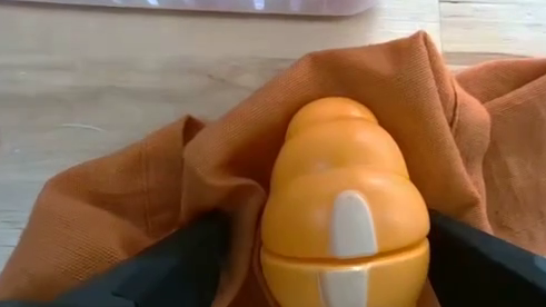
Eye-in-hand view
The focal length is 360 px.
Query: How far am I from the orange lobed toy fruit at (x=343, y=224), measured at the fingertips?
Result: Around 33mm, I'd say.
